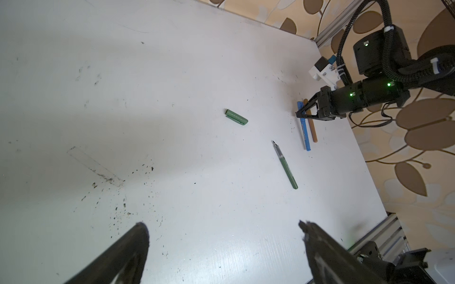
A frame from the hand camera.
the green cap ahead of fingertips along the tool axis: 29.4cm
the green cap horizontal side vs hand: right
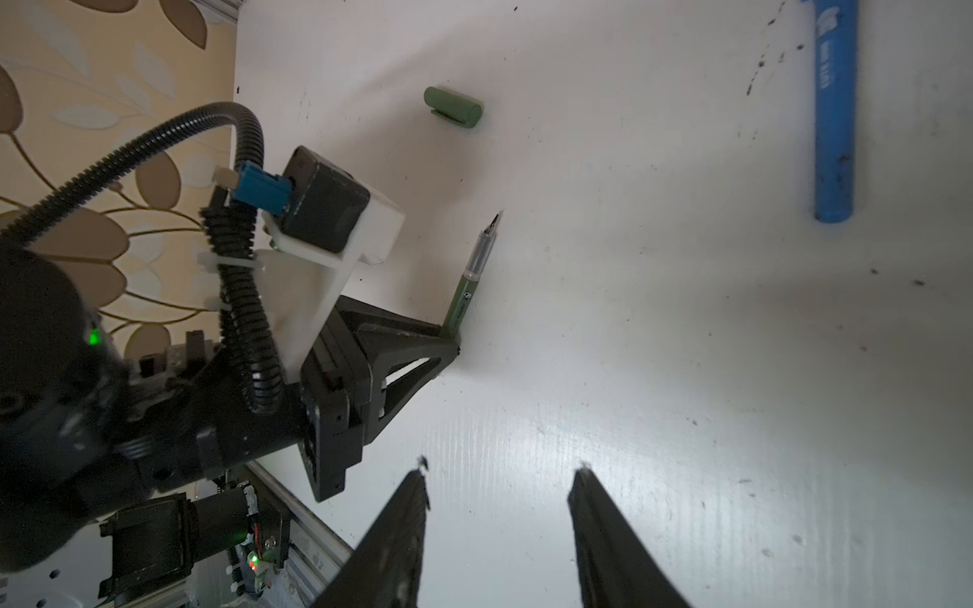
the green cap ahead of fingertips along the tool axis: 21.5cm
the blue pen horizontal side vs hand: right
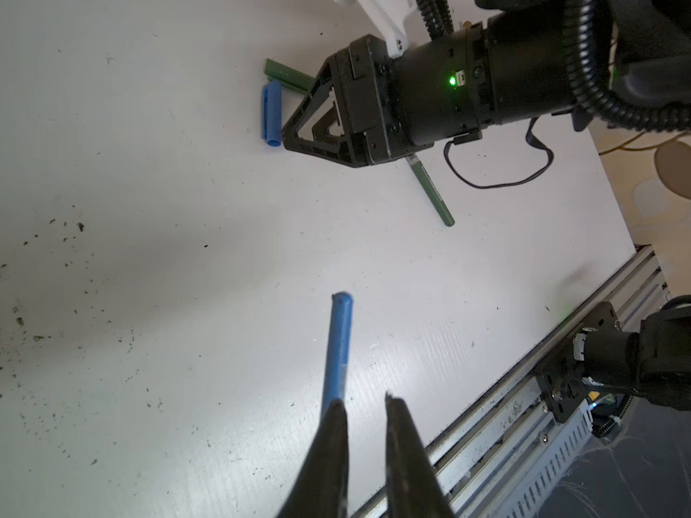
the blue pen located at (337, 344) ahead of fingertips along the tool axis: 2.2cm
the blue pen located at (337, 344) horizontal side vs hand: left
